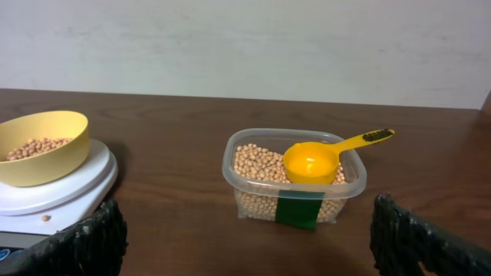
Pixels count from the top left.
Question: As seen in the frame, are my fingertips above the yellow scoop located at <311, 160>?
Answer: no

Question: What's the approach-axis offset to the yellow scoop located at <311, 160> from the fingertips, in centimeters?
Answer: 19 cm

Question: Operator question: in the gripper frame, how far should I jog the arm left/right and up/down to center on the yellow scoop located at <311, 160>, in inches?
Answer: 3 in right / 3 in down

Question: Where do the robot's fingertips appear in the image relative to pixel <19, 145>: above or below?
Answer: below

